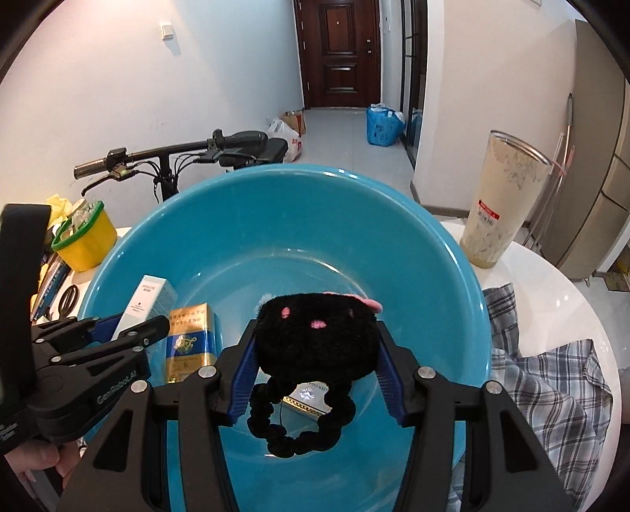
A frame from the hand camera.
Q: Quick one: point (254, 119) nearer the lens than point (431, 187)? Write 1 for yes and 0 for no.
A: 0
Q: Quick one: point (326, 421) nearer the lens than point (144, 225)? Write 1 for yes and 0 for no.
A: 1
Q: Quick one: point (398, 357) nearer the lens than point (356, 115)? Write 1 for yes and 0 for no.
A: 1
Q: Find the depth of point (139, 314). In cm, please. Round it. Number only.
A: 15
